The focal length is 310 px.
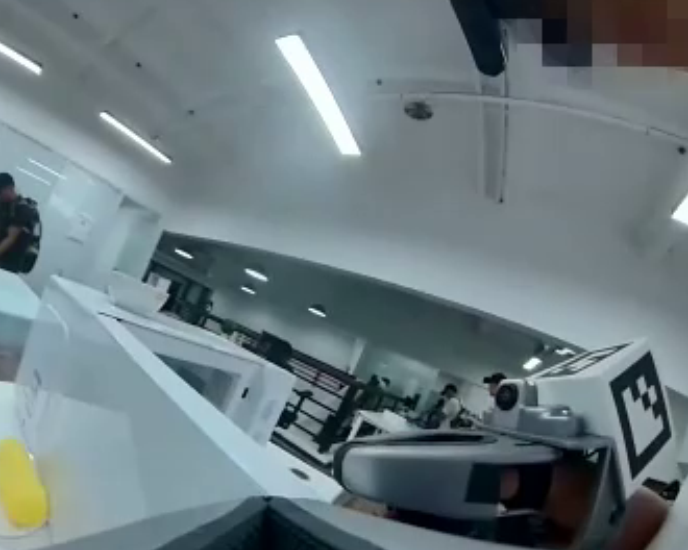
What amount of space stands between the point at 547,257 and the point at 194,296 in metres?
4.916

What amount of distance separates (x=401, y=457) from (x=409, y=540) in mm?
65

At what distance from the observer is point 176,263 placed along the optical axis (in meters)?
5.169

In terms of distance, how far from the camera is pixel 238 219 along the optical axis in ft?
15.402

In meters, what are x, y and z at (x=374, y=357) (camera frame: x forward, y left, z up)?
(4.706, -0.481, -1.218)

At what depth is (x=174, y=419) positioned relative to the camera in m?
0.145

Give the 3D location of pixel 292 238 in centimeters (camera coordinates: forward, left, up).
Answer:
(428.0, 67.3, 50.3)

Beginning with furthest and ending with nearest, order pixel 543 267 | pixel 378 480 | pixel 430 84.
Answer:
pixel 543 267 → pixel 430 84 → pixel 378 480

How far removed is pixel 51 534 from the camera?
16.4 centimetres

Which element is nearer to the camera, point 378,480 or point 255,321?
point 378,480

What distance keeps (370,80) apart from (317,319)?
3294 mm

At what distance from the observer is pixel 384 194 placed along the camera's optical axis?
397.1cm

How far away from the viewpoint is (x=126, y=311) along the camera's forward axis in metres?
0.388

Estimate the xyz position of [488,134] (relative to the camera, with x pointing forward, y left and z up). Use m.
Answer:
(2.810, -1.304, 1.265)

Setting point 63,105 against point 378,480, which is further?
point 63,105

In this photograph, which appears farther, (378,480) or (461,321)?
(461,321)

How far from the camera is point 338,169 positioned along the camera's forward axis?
4230 mm

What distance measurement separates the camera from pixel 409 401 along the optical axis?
174.35 inches

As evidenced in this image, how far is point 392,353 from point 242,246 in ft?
8.952

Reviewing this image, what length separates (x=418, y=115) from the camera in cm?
221.6

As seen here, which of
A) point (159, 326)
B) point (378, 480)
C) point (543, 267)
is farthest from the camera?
point (543, 267)

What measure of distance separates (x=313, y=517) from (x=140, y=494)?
0.131 meters

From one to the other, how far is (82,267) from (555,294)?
6.482 meters
